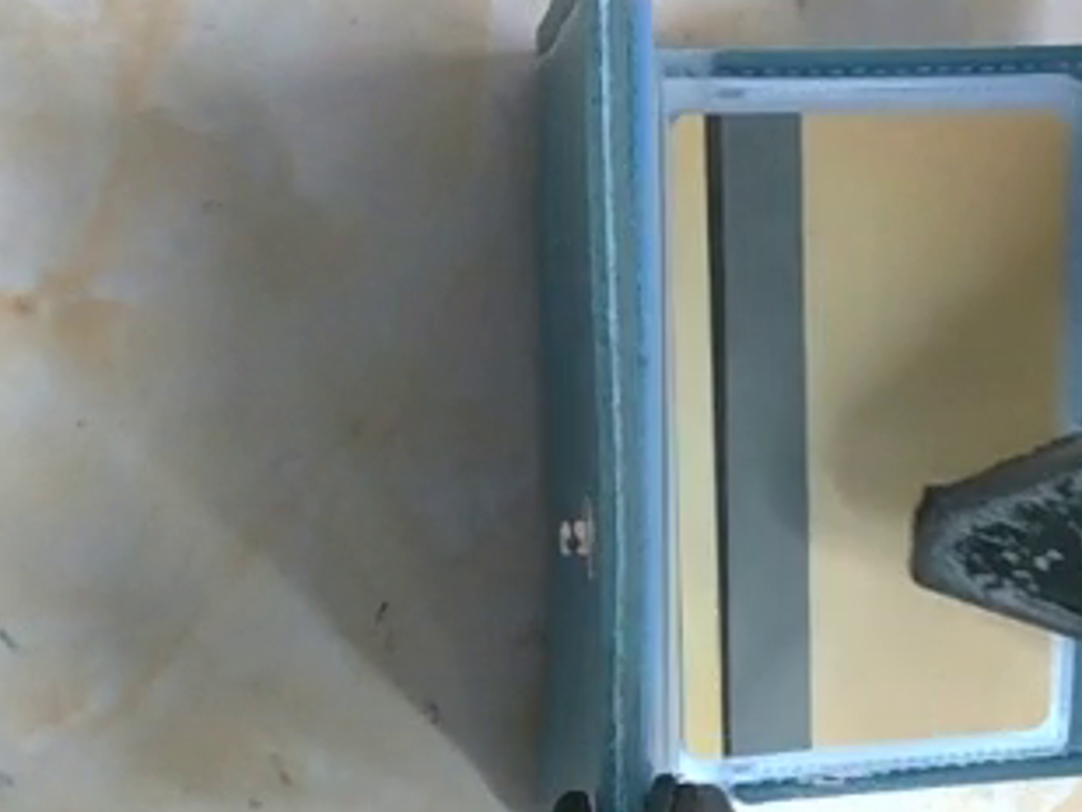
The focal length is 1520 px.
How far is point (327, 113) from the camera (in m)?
0.169
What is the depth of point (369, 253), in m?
0.176
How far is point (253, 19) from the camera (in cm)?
16.1
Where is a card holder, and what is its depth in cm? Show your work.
Position in the image: (835, 215)
Edges: (831, 54), (840, 789)
Size in pixels = √((840 − 831)² + (789 − 54)²) = 735 px
Physical size ≈ 8.9 cm
Distance = focal length × physical size / size in pixels = 1520 × 8.9 / 735 = 18.4 cm
